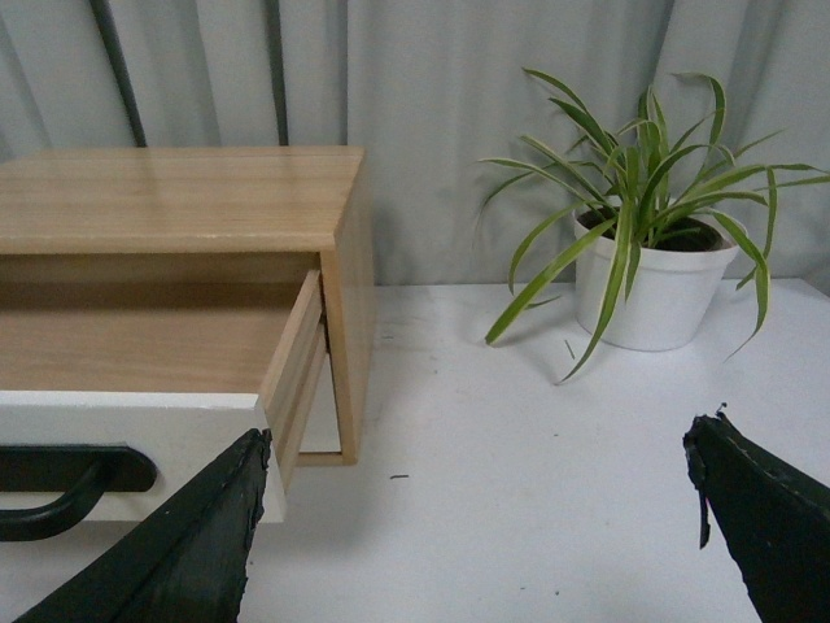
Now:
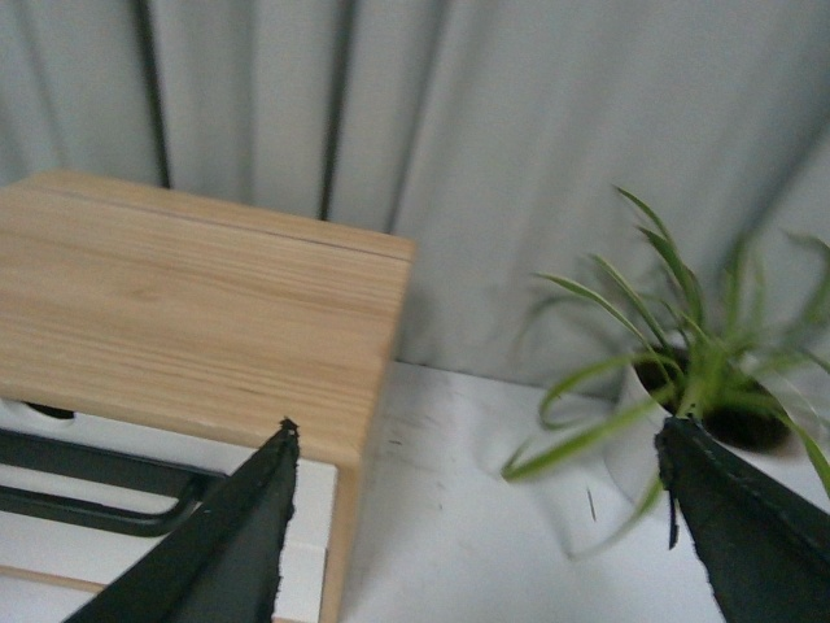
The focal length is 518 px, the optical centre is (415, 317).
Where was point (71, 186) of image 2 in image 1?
[64, 154]
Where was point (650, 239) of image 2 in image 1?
[564, 109]
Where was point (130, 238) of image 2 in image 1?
[122, 171]
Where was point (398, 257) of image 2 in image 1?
[352, 154]
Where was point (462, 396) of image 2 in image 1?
[442, 299]
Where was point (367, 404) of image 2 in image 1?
[336, 215]
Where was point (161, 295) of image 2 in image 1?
[156, 191]
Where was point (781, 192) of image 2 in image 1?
[661, 41]
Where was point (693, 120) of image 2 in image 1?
out of view
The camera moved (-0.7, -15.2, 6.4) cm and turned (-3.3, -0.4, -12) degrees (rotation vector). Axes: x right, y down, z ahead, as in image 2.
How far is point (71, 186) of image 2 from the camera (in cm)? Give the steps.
In image 1: (64, 154)
Lens distortion: small
Without the rotation = (64, 154) rotated by (3.3, 0.4, 12) degrees = (106, 50)
Disparity in y = 50 − 186 = -136 px
Pixels from centre = 50 − 317 = -267 px
Depth = (focal length × move down − pixels from centre × move ahead) ÷ disparity = (518 × (-15.2) − (-267) × 6.4) ÷ (-136) = (-7873.6 − (-1708.8)) ÷ (-136) = -6164.8 ÷ (-136) = 45.3 cm
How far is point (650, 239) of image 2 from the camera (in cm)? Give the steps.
In image 1: (564, 109)
Lens distortion: small
Without the rotation = (564, 109) rotated by (3.3, 0.4, 12) degrees = (616, 110)
Disparity in y = 110 − 239 = -129 px
Pixels from centre = 110 − 317 = -207 px
Depth = (focal length × move down − pixels from centre × move ahead) ÷ disparity = (518 × (-15.2) − (-207) × 6.4) ÷ (-129) = (-7873.6 − (-1324.8)) ÷ (-129) = -6548.8 ÷ (-129) = 50.8 cm
